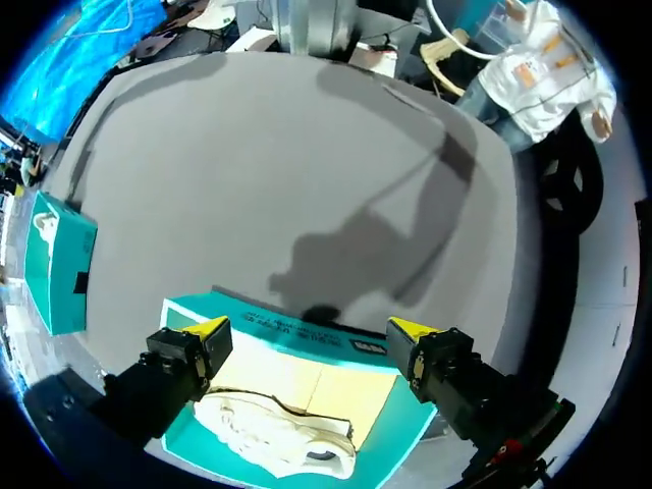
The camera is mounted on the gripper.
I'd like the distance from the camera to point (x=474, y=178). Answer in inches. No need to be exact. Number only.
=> 16
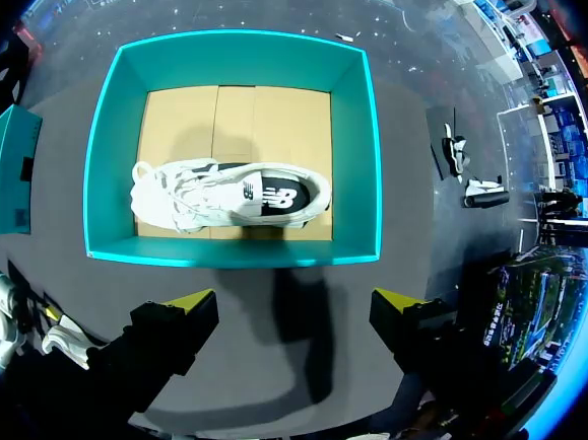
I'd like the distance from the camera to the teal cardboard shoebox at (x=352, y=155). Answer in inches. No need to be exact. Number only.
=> 12
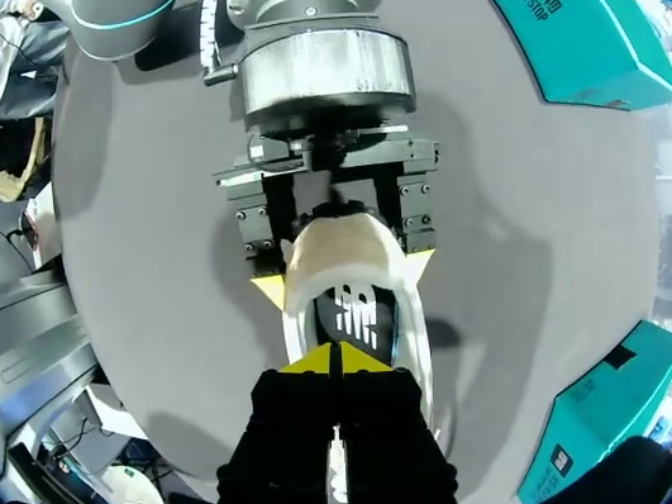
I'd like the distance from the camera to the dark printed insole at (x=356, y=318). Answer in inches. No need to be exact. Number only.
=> 7
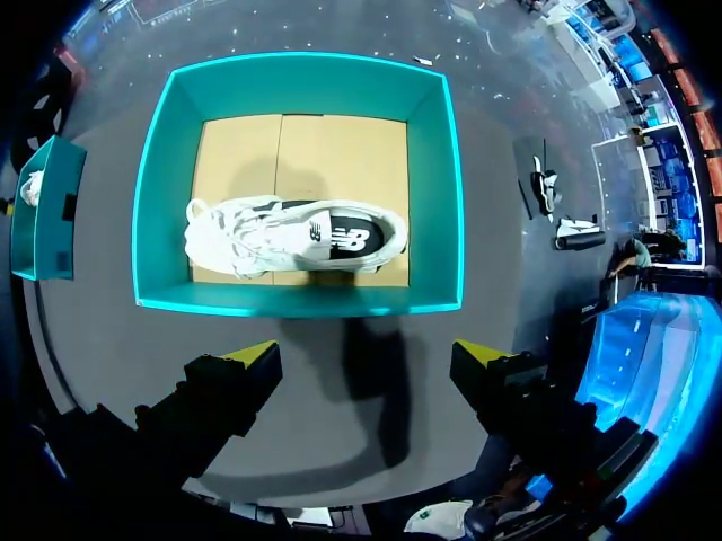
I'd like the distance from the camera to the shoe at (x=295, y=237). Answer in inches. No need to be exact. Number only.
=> 10
